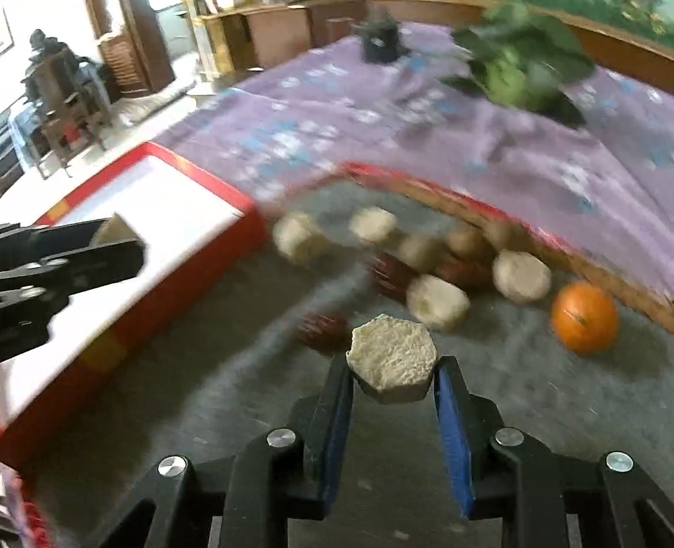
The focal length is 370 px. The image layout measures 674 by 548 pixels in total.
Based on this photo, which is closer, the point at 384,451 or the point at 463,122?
the point at 384,451

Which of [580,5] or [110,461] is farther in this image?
[580,5]

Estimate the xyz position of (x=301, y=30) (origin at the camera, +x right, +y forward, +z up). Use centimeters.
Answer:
(-18.8, 131.0, 102.8)

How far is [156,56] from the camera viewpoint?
2.89 m

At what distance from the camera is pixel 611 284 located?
0.17 m

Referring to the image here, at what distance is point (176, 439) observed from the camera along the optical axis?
0.540 feet

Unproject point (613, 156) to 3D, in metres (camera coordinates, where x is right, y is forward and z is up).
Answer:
(0.240, 0.243, 0.107)

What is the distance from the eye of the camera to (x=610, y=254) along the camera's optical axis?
0.19 meters

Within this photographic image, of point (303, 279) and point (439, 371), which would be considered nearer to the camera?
point (439, 371)

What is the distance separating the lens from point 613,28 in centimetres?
69.9

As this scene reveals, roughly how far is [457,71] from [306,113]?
0.21 m

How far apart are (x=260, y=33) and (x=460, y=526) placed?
1879 millimetres

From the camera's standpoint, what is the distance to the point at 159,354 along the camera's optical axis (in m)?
0.20

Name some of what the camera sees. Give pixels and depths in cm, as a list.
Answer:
- grey mat [590, 418]: 13.5 cm

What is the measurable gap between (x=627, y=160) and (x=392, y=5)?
1.27 metres

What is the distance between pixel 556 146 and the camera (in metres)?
0.27

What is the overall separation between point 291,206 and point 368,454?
18.0 centimetres

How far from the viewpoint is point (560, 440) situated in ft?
0.44
